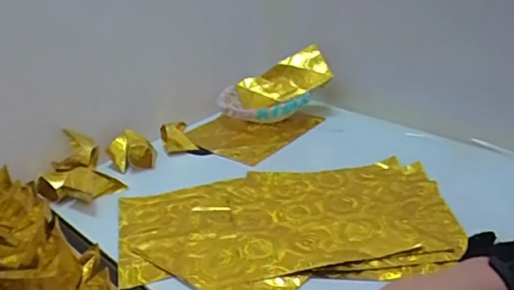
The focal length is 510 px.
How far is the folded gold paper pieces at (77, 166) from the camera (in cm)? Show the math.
Edges: (36, 186), (127, 186)
Physical span ≈ 9.9 cm
Apparent span = 127 − 36 = 91 px
Depth = focal length × physical span / apparent span = 510 × 9.9 / 91 = 55.5 cm
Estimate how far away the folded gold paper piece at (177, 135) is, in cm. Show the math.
Edges: (164, 148), (199, 148)
Physical span ≈ 4.4 cm
Apparent span = 199 − 164 = 35 px
Depth = focal length × physical span / apparent span = 510 × 4.4 / 35 = 64.1 cm
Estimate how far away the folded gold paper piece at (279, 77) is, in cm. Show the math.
Edges: (241, 103), (325, 60)
Physical span ≈ 12.7 cm
Apparent span = √((325 − 241)² + (103 − 60)²) = 94 px
Depth = focal length × physical span / apparent span = 510 × 12.7 / 94 = 68.9 cm
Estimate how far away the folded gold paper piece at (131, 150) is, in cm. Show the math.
Edges: (123, 130), (153, 167)
Physical span ≈ 5.6 cm
Apparent span = √((153 − 123)² + (167 − 130)²) = 48 px
Depth = focal length × physical span / apparent span = 510 × 5.6 / 48 = 59.5 cm
